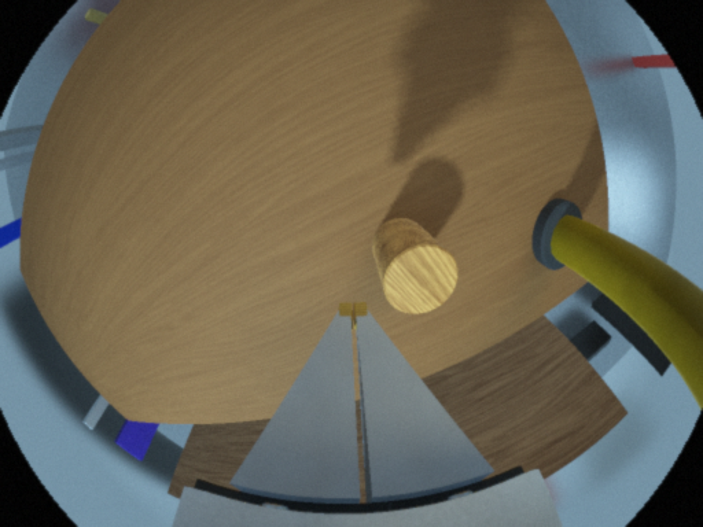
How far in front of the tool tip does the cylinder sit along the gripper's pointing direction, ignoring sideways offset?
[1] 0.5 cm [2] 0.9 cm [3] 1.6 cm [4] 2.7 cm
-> [4] 2.7 cm
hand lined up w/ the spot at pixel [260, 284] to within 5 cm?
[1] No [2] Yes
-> [1] No
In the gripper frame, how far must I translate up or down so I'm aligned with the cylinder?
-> up: 1.2 cm
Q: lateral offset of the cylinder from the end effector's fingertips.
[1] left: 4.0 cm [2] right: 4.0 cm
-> [2] right: 4.0 cm
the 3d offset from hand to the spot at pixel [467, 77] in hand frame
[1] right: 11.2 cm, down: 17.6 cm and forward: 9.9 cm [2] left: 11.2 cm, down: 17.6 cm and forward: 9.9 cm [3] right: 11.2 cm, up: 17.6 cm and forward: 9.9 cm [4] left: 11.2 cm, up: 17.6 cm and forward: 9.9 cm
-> [3] right: 11.2 cm, up: 17.6 cm and forward: 9.9 cm
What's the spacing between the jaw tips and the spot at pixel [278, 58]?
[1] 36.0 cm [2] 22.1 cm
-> [2] 22.1 cm
